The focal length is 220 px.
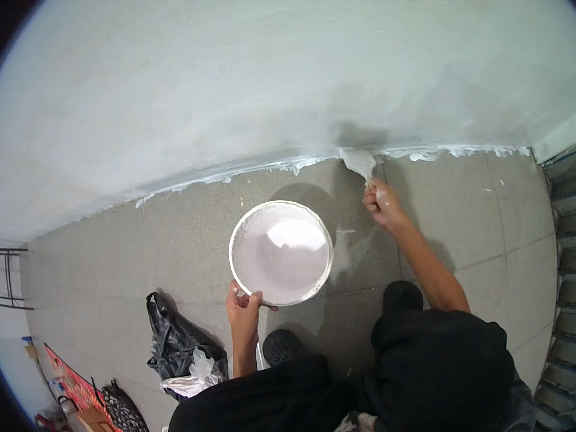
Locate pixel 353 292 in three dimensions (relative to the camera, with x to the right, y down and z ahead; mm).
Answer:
(163, 192, 518)

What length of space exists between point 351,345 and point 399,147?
0.564 meters

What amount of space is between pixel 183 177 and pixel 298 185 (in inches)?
13.75

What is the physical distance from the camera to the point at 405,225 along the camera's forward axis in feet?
1.220

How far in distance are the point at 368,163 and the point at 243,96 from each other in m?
0.323

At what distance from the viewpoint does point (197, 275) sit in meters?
0.601

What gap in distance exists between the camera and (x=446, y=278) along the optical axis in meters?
0.309

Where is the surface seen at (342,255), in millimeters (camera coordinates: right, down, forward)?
(137, 99, 542)

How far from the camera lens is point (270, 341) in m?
0.495

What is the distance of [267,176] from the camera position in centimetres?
61.1

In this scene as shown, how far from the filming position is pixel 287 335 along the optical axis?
501 millimetres

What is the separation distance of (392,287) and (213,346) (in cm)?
50.8

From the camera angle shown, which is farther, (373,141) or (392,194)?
(373,141)

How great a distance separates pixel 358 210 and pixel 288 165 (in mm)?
226

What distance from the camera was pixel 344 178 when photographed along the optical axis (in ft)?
1.869

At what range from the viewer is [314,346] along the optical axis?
50.3cm

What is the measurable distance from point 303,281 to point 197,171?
42.1cm

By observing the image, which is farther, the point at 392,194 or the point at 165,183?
the point at 165,183

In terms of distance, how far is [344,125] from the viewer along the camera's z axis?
0.450m

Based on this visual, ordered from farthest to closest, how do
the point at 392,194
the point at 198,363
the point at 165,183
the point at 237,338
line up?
the point at 165,183
the point at 198,363
the point at 392,194
the point at 237,338

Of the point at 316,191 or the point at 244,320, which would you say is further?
the point at 316,191

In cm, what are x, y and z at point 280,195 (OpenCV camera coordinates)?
(-2.1, -5.5, 59.7)

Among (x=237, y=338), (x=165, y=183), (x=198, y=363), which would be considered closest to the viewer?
(x=237, y=338)
